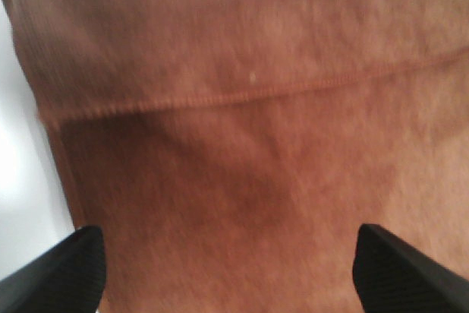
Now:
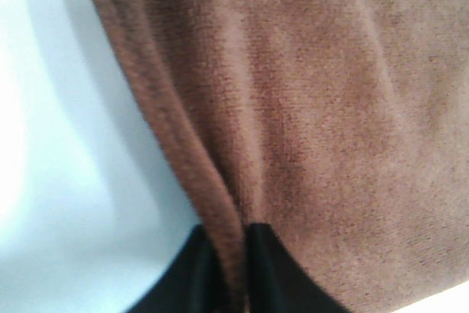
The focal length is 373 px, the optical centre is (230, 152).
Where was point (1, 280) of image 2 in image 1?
out of view
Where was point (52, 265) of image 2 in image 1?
out of view
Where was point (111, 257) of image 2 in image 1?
out of view
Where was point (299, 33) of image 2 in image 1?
[254, 224]
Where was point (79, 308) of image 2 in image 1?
out of view
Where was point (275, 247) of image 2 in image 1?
on the gripper
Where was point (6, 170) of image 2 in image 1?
out of view
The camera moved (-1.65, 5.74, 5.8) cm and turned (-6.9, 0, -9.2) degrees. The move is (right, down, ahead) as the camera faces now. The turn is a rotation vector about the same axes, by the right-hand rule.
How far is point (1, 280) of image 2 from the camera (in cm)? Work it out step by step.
Same point in image 1: out of view, so can't triangulate
Depth by eye ≈ 10.5 cm
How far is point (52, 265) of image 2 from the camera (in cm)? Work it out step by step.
Same point in image 1: out of view, so can't triangulate
Depth by eye ≈ 11.0 cm
